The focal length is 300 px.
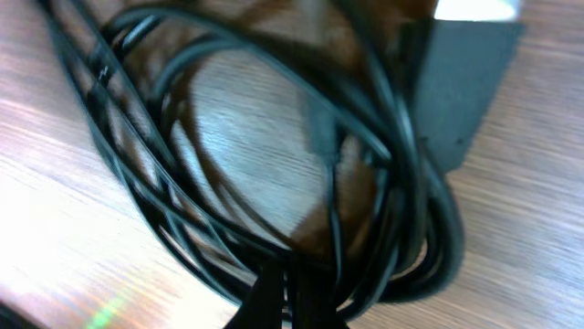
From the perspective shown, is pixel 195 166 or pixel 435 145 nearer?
pixel 435 145

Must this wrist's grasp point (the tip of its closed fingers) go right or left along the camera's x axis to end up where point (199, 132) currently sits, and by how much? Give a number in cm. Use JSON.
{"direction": "left", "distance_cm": 2.8}

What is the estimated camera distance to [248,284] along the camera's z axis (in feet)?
0.38

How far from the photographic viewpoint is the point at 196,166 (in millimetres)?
99

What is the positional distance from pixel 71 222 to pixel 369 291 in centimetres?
15.8

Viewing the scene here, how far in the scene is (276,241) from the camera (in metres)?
0.10

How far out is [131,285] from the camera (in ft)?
0.53

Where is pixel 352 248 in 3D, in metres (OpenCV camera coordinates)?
(0.019, 0.025, 0.086)

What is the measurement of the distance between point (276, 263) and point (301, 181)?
0.084ft

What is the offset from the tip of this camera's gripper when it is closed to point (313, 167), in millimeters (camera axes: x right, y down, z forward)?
(7, -34, -14)

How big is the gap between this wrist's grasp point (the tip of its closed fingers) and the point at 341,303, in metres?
0.02

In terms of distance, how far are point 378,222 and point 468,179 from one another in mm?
24

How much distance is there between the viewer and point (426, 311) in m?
0.09

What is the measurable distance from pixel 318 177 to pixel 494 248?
0.05m

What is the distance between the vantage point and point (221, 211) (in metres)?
0.10

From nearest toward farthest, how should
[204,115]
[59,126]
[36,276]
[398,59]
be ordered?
[398,59]
[204,115]
[59,126]
[36,276]

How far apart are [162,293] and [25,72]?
0.12m

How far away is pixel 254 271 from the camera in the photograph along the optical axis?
10.5 cm

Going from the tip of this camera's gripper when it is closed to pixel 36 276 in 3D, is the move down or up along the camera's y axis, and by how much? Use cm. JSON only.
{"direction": "down", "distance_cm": 5.1}

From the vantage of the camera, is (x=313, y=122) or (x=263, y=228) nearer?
(x=313, y=122)

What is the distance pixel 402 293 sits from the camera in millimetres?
86

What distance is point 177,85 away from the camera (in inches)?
3.41

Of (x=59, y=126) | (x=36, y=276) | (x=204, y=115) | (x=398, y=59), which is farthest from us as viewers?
(x=36, y=276)

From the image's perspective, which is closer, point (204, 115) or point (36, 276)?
point (204, 115)

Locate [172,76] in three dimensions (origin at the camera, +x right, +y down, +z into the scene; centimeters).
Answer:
(-3.4, -2.5, 8.5)

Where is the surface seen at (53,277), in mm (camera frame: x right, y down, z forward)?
(-168, 81, 209)

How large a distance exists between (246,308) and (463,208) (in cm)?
5.5
